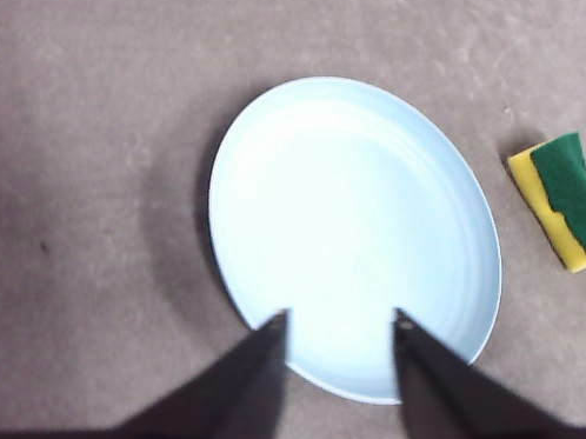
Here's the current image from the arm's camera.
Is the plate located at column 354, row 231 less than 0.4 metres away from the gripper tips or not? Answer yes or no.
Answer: Yes
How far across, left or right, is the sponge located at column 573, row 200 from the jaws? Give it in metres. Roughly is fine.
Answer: Right 0.17 metres
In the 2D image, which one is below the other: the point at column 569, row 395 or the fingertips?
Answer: The point at column 569, row 395
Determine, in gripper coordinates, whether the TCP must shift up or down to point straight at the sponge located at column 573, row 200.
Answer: Down
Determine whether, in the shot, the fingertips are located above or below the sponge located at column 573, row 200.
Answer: Below
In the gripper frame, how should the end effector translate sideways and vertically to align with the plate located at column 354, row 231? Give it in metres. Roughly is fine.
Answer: Right 0.01 metres, down 0.05 metres
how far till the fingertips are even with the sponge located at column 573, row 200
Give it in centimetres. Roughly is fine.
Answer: About 27 centimetres
